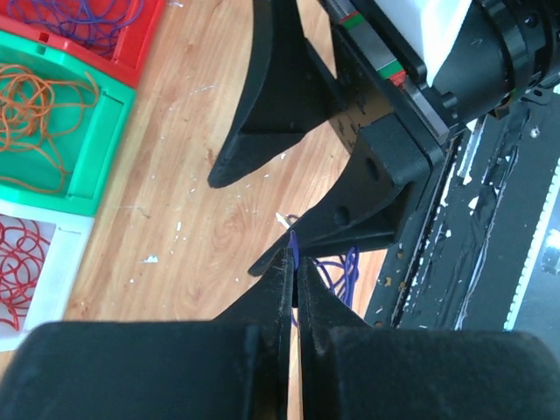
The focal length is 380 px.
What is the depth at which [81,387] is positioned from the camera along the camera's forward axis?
0.031m

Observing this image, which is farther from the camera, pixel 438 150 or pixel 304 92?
pixel 304 92

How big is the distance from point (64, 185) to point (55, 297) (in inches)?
4.06

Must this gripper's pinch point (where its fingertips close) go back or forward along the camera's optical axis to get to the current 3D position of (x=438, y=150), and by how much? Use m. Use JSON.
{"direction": "back", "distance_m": 0.043}

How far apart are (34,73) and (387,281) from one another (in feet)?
1.282

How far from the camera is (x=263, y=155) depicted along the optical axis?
219 millimetres

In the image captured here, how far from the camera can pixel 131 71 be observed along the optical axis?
33.9 centimetres

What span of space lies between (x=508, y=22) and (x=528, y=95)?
13.25 inches

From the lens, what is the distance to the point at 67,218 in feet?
1.072

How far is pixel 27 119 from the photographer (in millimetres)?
344

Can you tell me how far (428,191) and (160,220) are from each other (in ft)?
0.990

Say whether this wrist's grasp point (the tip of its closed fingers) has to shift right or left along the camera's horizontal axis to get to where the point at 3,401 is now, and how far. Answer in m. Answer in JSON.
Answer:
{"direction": "left", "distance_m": 0.029}

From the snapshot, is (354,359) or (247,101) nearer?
(354,359)

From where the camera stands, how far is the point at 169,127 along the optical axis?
37.9cm

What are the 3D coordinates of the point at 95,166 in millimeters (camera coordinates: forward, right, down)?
(337, -161, -38)

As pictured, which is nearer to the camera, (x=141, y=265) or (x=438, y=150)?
(x=438, y=150)

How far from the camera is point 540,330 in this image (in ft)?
1.343

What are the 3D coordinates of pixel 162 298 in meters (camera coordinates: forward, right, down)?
(0.380, -0.117, 0.088)

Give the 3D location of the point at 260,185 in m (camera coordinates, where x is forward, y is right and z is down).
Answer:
(0.386, -0.020, -0.025)

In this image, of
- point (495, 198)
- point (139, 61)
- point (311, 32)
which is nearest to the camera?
point (139, 61)

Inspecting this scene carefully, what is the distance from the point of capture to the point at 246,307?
90mm

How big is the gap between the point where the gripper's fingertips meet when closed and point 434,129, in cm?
7.0

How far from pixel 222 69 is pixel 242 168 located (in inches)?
8.03

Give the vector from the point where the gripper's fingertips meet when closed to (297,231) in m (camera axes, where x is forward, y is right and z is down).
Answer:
(0.020, 0.002, -0.010)

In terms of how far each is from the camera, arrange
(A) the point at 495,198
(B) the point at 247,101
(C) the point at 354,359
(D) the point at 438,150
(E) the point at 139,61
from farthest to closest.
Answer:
(A) the point at 495,198
(E) the point at 139,61
(B) the point at 247,101
(D) the point at 438,150
(C) the point at 354,359

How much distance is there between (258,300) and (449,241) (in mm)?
363

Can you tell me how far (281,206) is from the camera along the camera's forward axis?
1.274 feet
